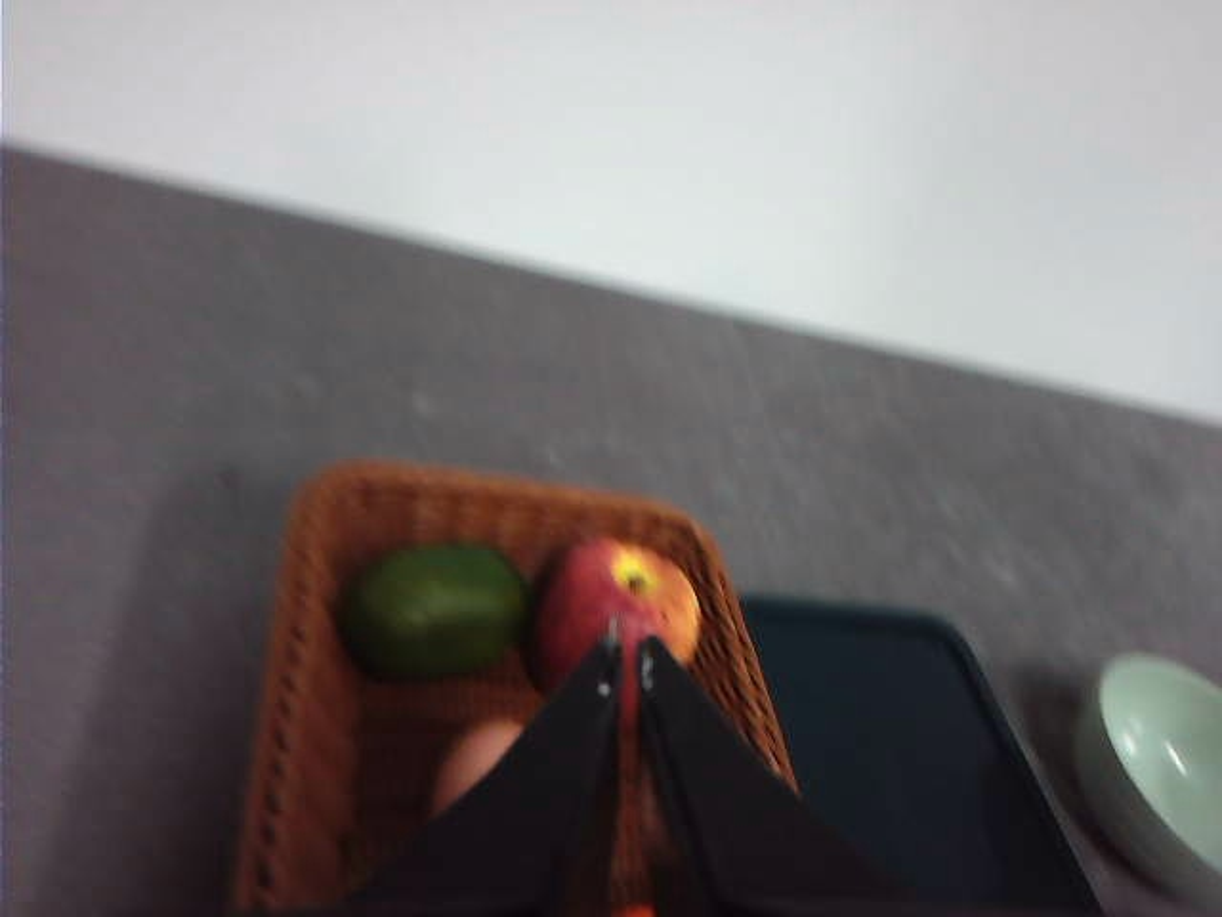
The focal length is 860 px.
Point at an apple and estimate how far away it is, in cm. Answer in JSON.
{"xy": [604, 581], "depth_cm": 36.3}
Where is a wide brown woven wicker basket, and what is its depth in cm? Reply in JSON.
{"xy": [350, 746], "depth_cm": 34.1}
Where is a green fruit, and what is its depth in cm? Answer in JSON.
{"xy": [430, 612], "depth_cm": 34.6}
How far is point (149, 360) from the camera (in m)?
0.477
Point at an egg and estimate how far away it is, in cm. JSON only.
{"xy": [482, 746], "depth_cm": 32.5}
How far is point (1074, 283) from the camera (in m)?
0.826
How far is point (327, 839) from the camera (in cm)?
30.2
